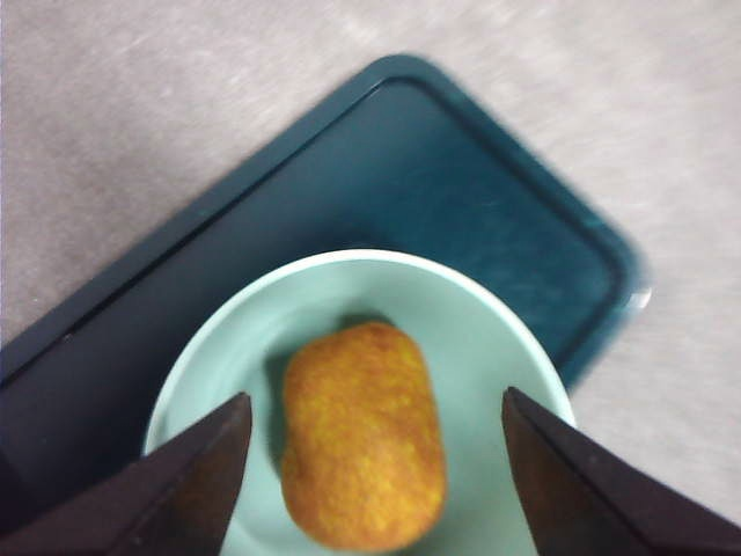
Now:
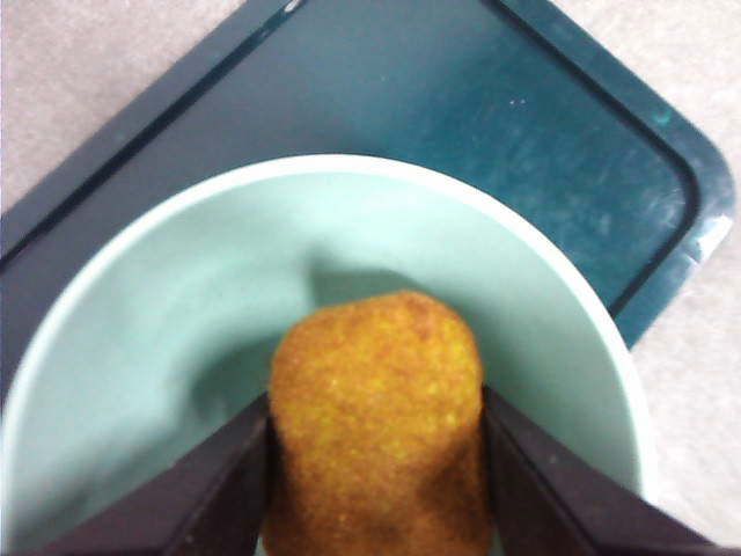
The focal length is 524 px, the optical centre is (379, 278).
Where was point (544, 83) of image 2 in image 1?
[510, 192]
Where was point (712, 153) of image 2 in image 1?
[631, 248]
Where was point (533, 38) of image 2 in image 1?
[501, 160]
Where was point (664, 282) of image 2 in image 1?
[600, 340]
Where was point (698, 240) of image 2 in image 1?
[623, 311]
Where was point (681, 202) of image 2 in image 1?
[610, 282]
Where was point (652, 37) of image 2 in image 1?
[586, 162]
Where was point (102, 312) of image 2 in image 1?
[215, 343]
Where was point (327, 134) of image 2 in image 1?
[351, 222]
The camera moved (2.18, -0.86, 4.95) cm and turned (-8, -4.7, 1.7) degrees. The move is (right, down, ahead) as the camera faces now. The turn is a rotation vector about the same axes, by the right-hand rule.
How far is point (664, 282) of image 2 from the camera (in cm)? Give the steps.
In image 1: (600, 340)
Lens distortion: small
Corrected for the turn = (600, 340) rotated by (8, 4.7, -1.7) degrees = (652, 260)
Shift in y = 260 − 282 = -22 px
Pixels from centre = 260 − 278 = -18 px
Depth = (focal length × move down − pixels from centre × move ahead) ÷ shift = (524 × (-0.86) − (-18) × 4.95) ÷ (-22) = (-450.64 − (-89.1)) ÷ (-22) = -361.54 ÷ (-22) = 16.4 cm
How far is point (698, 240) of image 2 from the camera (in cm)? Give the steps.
In image 1: (623, 311)
Lens distortion: small
Corrected for the turn = (623, 311) rotated by (8, 4.7, -1.7) degrees = (678, 229)
Shift in x = 678 − 698 = -20 px
Pixels from centre = 678 − 379 = 299 px
Depth = (focal length × move right − pixels from centre × move ahead) ÷ shift = (524 × 2.18 − 299 × 4.95) ÷ (-20) = (1142.32 − 1480.05) ÷ (-20) = -337.73 ÷ (-20) = 16.9 cm
